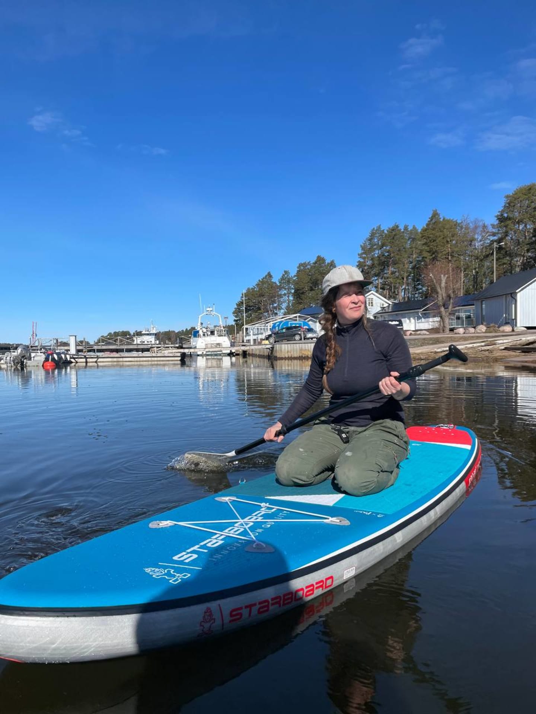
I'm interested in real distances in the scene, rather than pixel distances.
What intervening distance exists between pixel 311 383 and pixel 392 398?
2.75 feet

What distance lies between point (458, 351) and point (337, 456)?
1.53 metres

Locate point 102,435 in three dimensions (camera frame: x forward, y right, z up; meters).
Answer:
(9.63, -3.32, -1.58)

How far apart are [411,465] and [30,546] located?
3642 mm

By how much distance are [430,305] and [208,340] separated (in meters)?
26.8

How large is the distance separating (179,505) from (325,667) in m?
2.93

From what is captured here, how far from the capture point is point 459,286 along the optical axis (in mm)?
61844

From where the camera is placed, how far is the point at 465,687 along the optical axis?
2.34 meters

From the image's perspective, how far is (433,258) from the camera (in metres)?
66.4

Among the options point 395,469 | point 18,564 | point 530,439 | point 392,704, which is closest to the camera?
point 392,704

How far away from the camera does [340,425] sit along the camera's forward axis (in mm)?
4707

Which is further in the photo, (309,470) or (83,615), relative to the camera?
(309,470)

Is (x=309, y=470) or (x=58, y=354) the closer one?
(x=309, y=470)

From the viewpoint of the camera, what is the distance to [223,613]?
2.62 m

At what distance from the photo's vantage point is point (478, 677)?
2.40 metres

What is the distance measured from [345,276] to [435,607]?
269 cm

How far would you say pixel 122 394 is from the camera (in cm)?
1877

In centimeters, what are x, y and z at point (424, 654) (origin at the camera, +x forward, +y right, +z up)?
(259, 85, -161)

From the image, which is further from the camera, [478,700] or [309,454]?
[309,454]

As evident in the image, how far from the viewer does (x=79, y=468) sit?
273 inches

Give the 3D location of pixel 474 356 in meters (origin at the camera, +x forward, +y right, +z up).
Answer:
(27.64, 11.89, 0.05)

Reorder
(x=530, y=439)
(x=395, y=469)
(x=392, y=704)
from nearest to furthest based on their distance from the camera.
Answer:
1. (x=392, y=704)
2. (x=395, y=469)
3. (x=530, y=439)

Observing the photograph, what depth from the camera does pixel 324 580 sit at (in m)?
3.03
